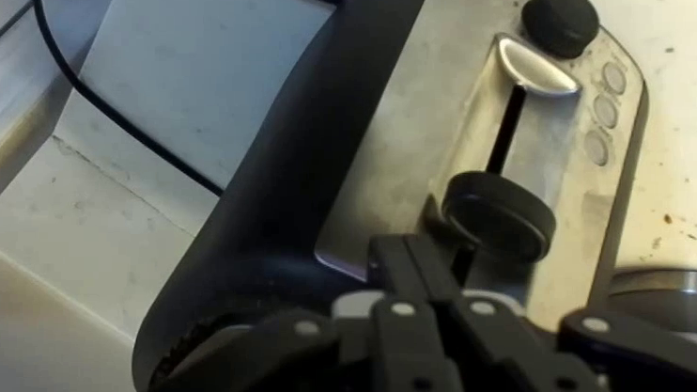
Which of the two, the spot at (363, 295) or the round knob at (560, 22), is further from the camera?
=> The round knob at (560, 22).
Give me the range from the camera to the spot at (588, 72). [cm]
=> 27.5 centimeters.
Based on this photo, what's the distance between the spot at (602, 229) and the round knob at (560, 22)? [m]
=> 0.078 meters.
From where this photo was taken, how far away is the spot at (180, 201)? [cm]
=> 55.2 centimeters.
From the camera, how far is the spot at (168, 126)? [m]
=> 0.482 meters.
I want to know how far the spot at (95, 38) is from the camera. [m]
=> 0.442 meters.
